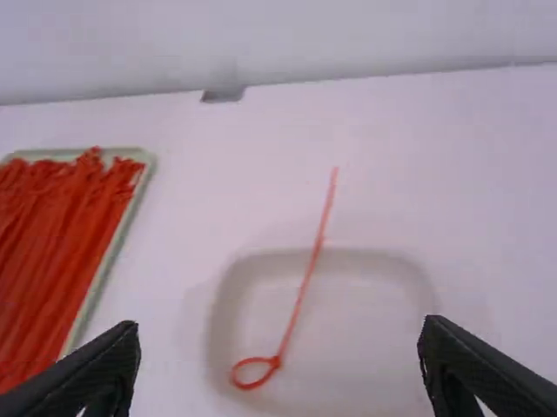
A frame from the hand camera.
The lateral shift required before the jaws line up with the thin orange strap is 0.5 cm to the left.
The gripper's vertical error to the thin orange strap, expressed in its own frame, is 16.8 cm down.
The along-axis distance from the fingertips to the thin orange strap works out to 13.5 cm.
